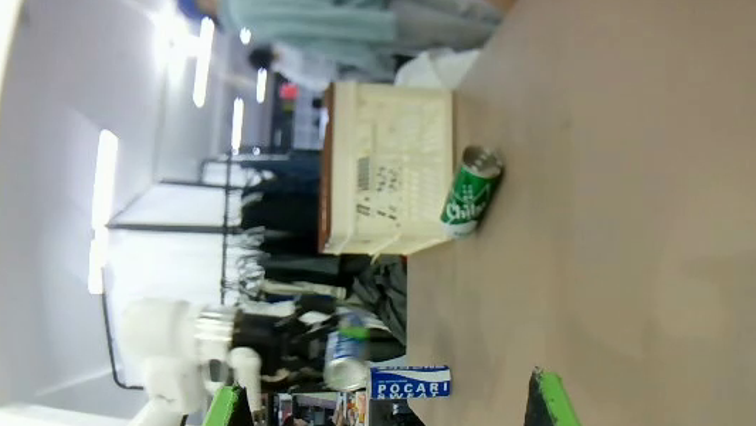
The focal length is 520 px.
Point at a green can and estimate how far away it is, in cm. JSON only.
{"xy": [478, 175], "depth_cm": 60.8}
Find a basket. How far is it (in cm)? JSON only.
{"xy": [387, 154], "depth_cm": 81.0}
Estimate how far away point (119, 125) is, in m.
3.21
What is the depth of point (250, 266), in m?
2.13
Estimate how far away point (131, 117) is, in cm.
335.5
